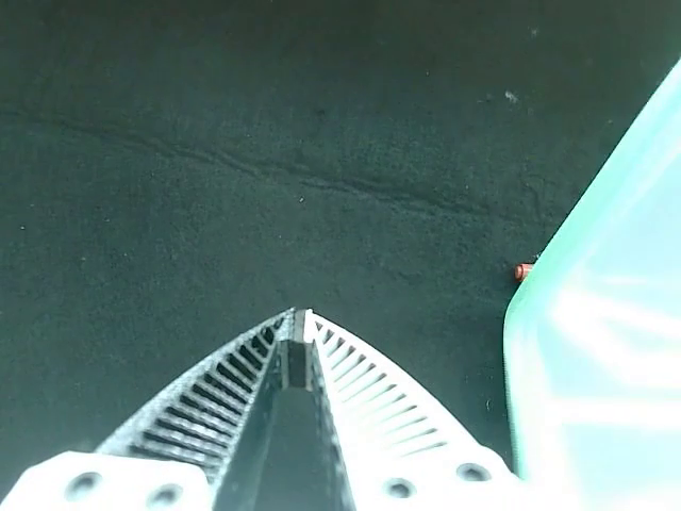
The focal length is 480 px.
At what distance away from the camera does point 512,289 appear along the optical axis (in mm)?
297

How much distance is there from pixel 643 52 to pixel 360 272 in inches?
9.58

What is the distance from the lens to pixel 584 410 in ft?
0.90

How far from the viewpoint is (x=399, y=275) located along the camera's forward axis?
307 millimetres

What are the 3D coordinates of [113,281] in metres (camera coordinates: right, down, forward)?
(-0.156, 0.017, 0.332)

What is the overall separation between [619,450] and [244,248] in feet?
0.83

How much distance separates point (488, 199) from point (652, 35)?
0.17 metres

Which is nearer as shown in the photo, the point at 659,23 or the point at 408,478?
the point at 408,478

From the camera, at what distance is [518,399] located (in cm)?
28.0

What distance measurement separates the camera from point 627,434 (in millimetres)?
268

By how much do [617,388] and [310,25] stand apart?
1.052ft

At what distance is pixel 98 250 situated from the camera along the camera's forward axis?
339 millimetres

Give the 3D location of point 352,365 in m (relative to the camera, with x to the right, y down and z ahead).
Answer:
(0.003, 0.025, 0.111)

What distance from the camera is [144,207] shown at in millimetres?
343

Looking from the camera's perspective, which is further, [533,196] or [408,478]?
[533,196]

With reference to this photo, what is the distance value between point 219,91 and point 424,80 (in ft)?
0.49

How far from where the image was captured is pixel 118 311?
1.071ft

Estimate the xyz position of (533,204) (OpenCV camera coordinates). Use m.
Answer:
(0.123, -0.033, 0.308)

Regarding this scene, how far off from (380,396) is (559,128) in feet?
0.92

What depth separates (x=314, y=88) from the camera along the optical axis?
0.35 metres

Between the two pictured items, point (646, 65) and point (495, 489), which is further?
point (646, 65)
